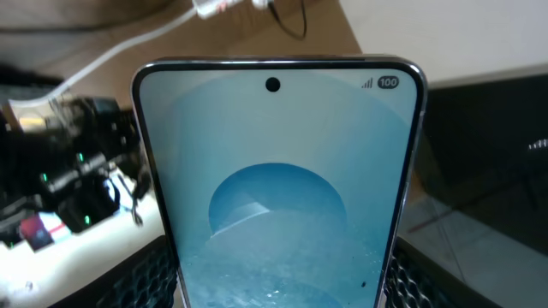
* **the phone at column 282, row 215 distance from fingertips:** 22 mm
